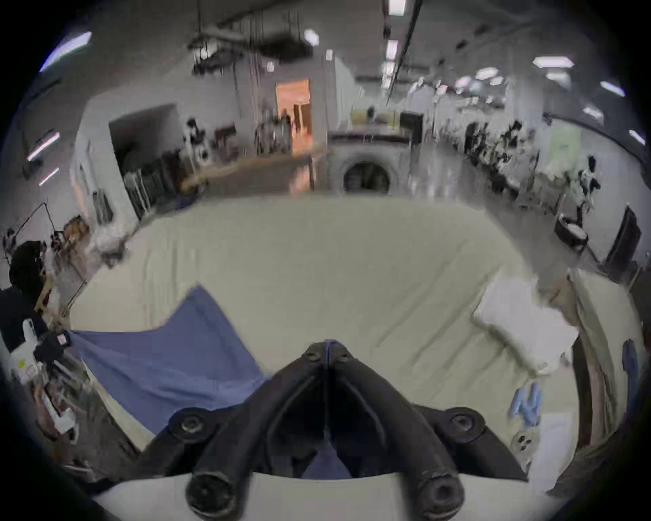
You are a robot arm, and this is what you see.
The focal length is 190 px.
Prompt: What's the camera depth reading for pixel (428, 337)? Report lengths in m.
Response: about 0.34 meters

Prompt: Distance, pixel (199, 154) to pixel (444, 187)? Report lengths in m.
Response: about 4.51 meters

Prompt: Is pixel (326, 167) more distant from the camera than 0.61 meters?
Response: yes

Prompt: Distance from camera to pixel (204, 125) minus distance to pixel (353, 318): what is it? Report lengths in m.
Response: about 3.16 meters

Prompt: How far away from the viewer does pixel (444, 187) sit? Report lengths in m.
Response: about 2.60 meters

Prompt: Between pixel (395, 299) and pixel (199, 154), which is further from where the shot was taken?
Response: pixel (199, 154)

